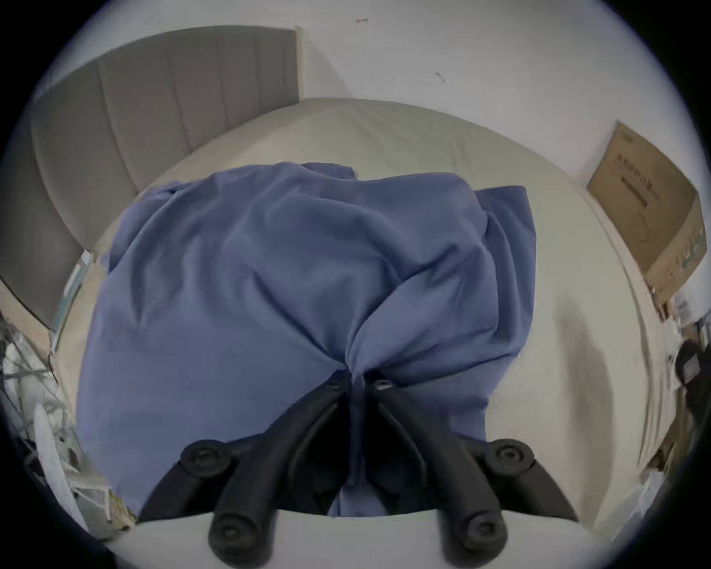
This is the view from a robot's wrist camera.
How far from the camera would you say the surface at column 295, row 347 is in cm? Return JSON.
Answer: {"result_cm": 11.4}
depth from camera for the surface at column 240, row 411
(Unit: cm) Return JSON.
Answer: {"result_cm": 9.0}
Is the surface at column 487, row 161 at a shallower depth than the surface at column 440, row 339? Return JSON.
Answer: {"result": false}
